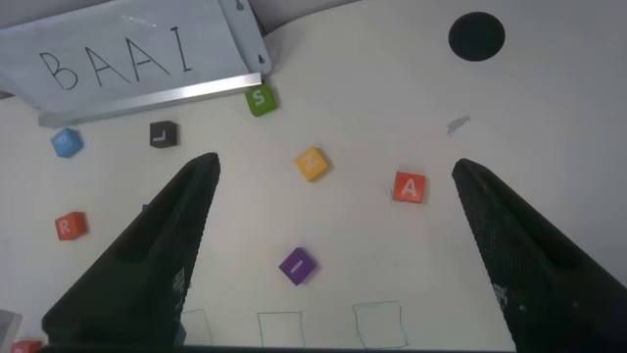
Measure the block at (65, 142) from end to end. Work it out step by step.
Actual size ≈ 3.6 cm
Endpoints: (55, 151), (77, 134)
Apparent size = √((77 − 55)² + (151 − 134)²) = 28 px
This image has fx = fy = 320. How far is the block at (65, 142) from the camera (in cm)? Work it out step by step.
Distance from the camera = focal length × actual size / apparent size = 320 × 3.6 / 28 = 41.1 cm
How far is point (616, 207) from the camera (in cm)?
31.0
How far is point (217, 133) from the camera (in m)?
0.40
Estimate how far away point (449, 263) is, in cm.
33.4
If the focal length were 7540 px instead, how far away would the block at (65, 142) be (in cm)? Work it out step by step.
Distance from the camera = focal length × actual size / apparent size = 7540 × 3.6 / 28 = 969.4 cm
